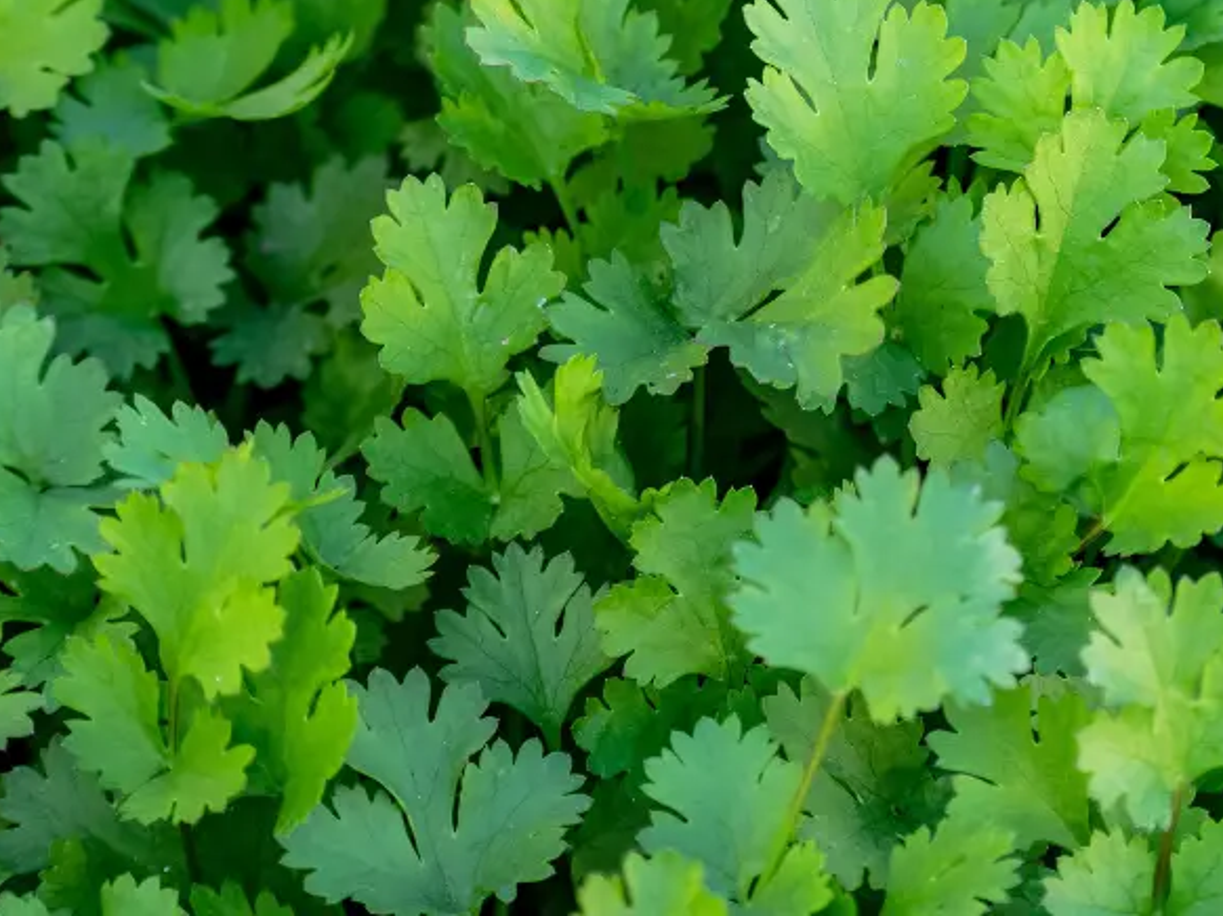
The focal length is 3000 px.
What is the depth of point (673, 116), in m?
0.389
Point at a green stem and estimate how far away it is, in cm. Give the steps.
Location: (812, 772)
Endpoints: (770, 866), (843, 692)
Apparent size = sqrt((843 - 770)^2 + (866 - 692)^2) = 189 px
Real size ≈ 2.2 cm
Depth = focal length * real size / apparent size = 3000 * 2.2 / 189 = 34.9 cm
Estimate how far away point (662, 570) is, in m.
0.360
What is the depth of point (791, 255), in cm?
37.5
